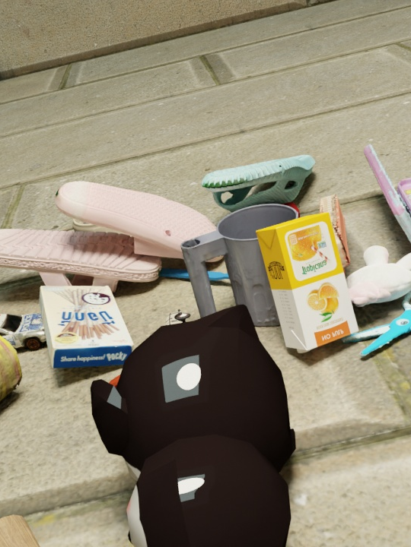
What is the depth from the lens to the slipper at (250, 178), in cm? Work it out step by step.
Edge pixels: (201, 184), (314, 165)
Actual span parallel to the image plane ≈ 15.9 cm
Span in pixels = √((314 − 201)² + (184 − 165)²) = 115 px
Focal length ≈ 700 px
Depth = focal length × actual span ÷ span in pixels = 700 × 15.9 ÷ 115 = 96.8 cm
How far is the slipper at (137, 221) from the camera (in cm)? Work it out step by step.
Edge pixels: (61, 186), (205, 233)
Actual span parallel to the image plane ≈ 18.7 cm
Span in pixels = √((205 − 61)² + (233 − 186)²) = 151 px
Depth = focal length × actual span ÷ span in pixels = 700 × 18.7 ÷ 151 = 86.7 cm
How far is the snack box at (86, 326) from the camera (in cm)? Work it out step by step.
Edge pixels: (43, 328), (127, 328)
Actual span parallel to the image plane ≈ 9.1 cm
Span in pixels = 127 − 43 = 84 px
Depth = focal length × actual span ÷ span in pixels = 700 × 9.1 ÷ 84 = 75.8 cm
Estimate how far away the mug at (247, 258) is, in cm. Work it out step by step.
Edge pixels: (255, 204), (255, 325)
Actual span parallel to the image plane ≈ 12.5 cm
Span in pixels = 325 − 204 = 121 px
Depth = focal length × actual span ÷ span in pixels = 700 × 12.5 ÷ 121 = 72.3 cm
